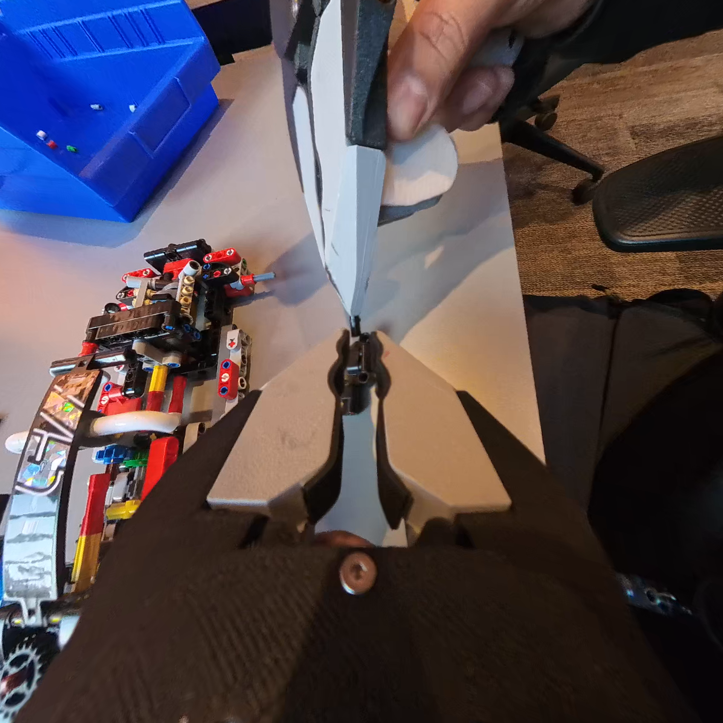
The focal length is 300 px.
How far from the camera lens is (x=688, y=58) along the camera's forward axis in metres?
1.147

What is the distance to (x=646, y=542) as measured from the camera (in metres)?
0.158

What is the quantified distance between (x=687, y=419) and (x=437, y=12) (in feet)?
0.773

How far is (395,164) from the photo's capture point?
0.399 ft

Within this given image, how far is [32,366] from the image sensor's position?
0.787 ft

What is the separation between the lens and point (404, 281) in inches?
7.91

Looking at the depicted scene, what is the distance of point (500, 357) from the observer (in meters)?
0.168

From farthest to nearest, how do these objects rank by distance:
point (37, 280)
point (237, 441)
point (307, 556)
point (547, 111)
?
point (547, 111) > point (37, 280) > point (237, 441) > point (307, 556)

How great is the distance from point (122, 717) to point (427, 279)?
0.201m

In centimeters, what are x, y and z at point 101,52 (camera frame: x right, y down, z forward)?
(-29.2, -34.7, 34.1)

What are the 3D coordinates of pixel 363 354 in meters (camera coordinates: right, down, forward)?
(0.001, -0.004, 0.162)

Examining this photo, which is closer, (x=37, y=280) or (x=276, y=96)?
(x=37, y=280)

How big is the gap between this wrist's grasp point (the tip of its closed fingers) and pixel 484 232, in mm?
120

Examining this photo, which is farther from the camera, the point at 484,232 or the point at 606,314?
the point at 606,314

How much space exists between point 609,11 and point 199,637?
249mm

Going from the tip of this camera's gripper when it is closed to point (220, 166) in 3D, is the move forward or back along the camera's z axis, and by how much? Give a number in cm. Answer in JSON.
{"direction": "forward", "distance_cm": 14.6}

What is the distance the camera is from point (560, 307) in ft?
0.918

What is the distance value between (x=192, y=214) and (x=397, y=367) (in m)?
0.276

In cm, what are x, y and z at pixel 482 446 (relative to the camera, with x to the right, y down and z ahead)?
(3.1, 2.2, 7.7)

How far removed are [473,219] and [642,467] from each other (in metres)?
0.187

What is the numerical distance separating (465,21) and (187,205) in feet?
0.887

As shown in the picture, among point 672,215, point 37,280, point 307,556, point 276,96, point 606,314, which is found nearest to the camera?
point 307,556

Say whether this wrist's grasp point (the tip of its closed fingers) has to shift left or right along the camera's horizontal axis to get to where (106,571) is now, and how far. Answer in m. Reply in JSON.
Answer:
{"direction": "left", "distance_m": 0.045}

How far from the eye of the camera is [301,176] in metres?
0.152

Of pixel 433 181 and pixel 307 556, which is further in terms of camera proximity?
pixel 433 181

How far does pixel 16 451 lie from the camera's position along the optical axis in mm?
136

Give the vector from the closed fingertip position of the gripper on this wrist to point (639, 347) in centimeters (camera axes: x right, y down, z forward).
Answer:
(21.4, 0.4, 8.0)
